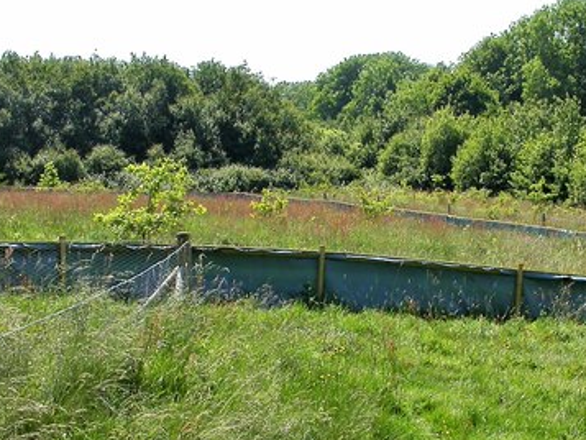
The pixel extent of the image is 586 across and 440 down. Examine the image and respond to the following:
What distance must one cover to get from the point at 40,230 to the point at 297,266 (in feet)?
27.9

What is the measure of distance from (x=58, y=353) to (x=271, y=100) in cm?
4914

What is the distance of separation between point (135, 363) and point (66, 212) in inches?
639

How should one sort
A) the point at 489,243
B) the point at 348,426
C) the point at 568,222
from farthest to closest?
the point at 568,222 → the point at 489,243 → the point at 348,426

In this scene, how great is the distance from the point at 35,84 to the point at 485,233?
37.3 meters

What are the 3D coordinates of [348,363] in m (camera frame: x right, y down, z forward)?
(0.60, 1.55, 8.53)

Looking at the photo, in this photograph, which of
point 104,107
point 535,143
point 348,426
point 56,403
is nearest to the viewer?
point 56,403

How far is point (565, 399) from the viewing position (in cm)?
825

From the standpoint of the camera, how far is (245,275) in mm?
12397

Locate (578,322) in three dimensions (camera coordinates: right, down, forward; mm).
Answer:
(4463, 1597, 12103)

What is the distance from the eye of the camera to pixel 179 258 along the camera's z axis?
1076cm

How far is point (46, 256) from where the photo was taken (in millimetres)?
11887

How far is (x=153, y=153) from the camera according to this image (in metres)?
48.2

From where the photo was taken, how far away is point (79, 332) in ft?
18.2

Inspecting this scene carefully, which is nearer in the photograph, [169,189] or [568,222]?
[169,189]

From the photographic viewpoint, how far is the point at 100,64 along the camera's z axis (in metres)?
54.4

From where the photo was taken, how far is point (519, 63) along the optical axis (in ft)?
251

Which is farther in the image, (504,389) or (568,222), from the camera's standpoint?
(568,222)

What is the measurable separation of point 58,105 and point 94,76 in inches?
136

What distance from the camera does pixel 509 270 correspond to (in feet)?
40.9

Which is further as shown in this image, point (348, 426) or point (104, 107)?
point (104, 107)

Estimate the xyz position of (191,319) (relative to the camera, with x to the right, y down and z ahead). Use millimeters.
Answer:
(-944, 931, 7540)

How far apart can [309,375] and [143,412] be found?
2.51m
